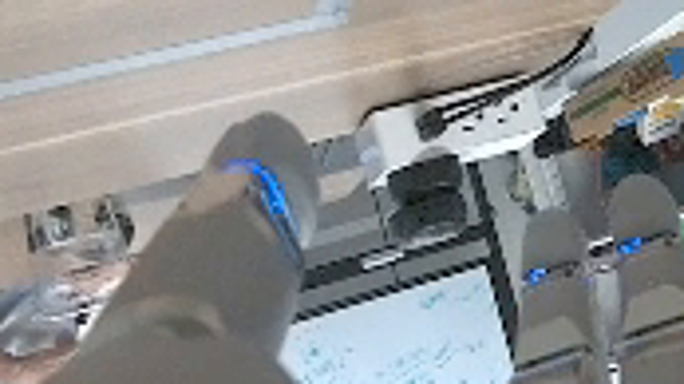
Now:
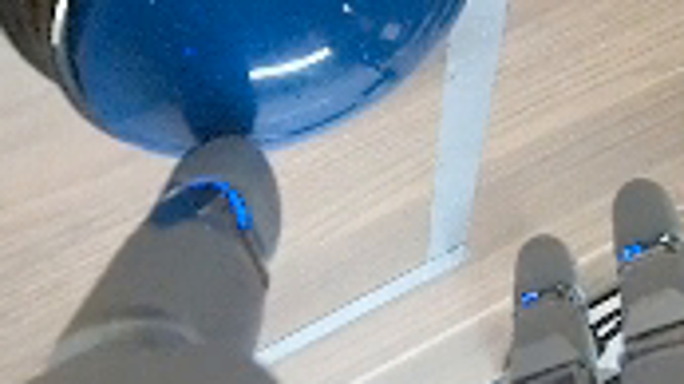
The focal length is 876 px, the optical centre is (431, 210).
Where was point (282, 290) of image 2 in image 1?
[194, 5]
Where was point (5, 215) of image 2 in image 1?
out of view
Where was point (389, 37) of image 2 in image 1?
out of view
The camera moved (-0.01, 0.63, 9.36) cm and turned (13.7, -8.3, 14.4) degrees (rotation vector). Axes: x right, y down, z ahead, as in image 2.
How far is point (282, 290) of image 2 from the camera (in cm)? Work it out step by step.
In image 1: (194, 5)
Lens distortion: small, but non-square pixels can throw off triangulation
Depth ≈ 31.7 cm
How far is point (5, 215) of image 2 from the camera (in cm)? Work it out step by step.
In image 1: out of view, so can't triangulate
Depth ≈ 20.3 cm
